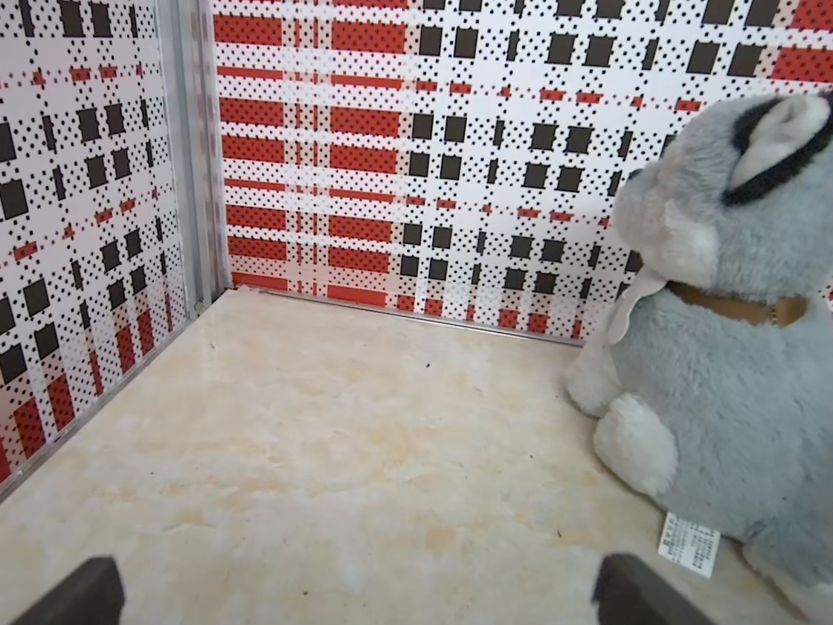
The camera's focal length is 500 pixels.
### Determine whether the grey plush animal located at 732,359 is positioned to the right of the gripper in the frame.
yes

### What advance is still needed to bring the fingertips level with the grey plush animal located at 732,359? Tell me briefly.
Approx. 16.6 centimeters.

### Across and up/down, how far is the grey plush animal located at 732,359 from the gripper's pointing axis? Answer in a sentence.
The gripper should go 20.4 centimeters right and 6.3 centimeters down.

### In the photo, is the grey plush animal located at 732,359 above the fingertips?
Yes.

